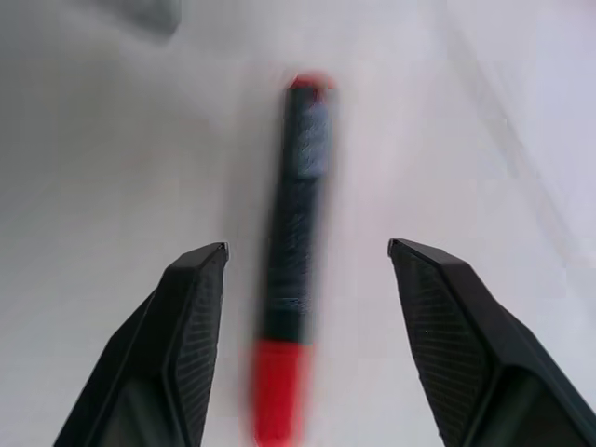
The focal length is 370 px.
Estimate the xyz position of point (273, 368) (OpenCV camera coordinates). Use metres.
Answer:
(-0.007, 0.054, 0.136)

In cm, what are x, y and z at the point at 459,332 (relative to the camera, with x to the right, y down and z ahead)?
(3.0, 1.9, 6.5)

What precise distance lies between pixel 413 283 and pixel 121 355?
64mm

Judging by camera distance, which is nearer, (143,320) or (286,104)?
(143,320)

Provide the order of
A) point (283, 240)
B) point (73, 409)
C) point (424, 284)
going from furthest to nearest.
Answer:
point (283, 240)
point (424, 284)
point (73, 409)

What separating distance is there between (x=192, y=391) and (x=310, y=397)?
0.084 metres

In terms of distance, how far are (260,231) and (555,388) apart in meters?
0.109

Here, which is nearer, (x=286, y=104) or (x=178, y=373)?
(x=178, y=373)

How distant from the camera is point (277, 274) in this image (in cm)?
14.3

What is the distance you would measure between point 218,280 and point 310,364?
7.0 cm

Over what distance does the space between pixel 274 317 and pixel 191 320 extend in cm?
7.6

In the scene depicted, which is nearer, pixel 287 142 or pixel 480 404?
pixel 480 404

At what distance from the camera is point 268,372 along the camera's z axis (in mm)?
136

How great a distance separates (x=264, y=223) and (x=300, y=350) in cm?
5.2

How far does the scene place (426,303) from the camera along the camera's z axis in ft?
0.259

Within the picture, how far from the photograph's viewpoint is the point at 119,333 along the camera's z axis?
65 mm

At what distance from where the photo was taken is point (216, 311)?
0.086 meters

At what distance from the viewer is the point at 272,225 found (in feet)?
0.490

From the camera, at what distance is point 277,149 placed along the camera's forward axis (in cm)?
15.6

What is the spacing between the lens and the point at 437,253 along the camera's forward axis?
3.22 inches

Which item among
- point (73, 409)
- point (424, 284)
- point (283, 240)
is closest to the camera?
point (73, 409)

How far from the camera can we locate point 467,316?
2.48 inches

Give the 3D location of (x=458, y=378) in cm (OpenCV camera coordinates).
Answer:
(3.0, 2.8, 6.5)
